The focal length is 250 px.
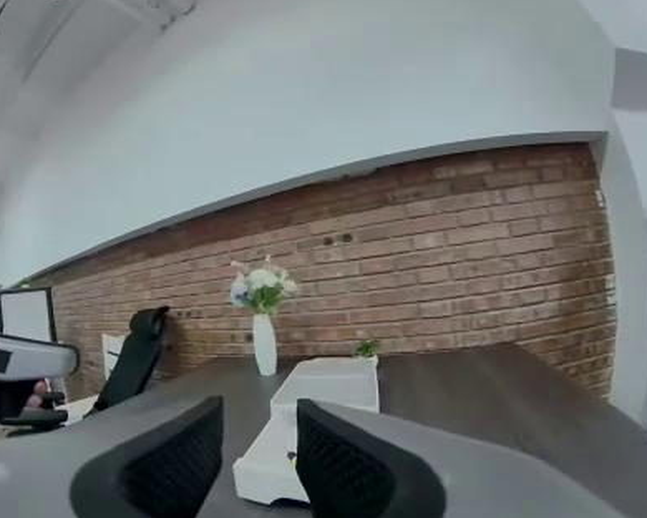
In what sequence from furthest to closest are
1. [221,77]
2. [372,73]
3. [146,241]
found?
1. [146,241]
2. [221,77]
3. [372,73]

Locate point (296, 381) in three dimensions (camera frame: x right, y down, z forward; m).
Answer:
(-0.054, 0.277, 0.529)

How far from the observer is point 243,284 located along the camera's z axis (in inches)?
29.37

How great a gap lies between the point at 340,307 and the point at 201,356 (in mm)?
709

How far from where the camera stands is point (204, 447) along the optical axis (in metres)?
0.075

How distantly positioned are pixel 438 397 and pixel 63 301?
2.565 metres

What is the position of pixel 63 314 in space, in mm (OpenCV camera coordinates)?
(-2166, 442, 1360)

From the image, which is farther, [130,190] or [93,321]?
[93,321]

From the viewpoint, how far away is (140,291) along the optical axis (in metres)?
1.150

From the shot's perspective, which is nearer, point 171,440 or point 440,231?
point 171,440

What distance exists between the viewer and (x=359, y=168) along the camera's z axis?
880 millimetres

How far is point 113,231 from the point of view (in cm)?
105.3

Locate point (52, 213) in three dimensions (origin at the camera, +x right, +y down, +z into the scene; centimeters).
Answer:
(-210.5, -43.7, 125.2)

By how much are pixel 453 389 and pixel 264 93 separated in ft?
3.798

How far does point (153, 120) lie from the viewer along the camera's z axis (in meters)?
1.026

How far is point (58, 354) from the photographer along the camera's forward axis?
0.121 meters

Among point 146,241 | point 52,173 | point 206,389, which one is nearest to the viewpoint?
point 206,389

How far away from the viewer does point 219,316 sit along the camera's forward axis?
103.4cm

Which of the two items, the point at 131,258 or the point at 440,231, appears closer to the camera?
the point at 440,231

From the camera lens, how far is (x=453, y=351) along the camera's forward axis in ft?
2.687

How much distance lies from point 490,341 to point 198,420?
3.315ft

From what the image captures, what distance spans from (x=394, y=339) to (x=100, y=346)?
1839 mm

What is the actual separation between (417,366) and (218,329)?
0.824 meters
